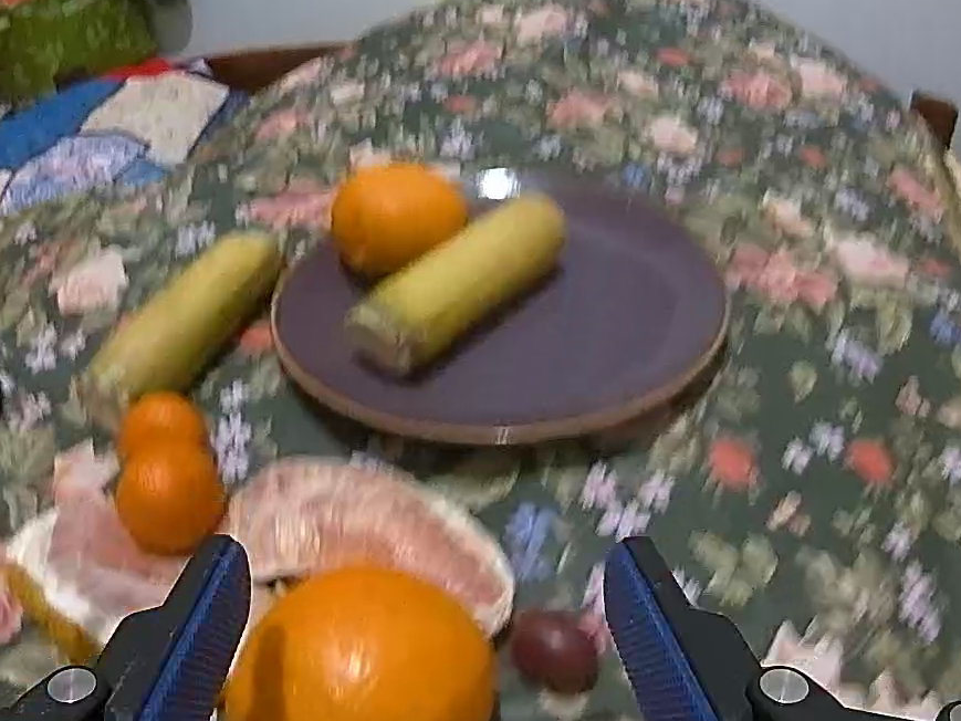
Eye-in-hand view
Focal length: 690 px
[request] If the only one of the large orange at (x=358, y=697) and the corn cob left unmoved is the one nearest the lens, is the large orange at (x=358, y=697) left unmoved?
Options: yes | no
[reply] yes
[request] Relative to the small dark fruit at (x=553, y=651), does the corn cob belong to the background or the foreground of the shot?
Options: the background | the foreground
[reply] the background
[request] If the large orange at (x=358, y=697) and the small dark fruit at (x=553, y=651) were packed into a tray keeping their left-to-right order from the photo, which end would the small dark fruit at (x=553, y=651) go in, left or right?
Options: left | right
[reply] right
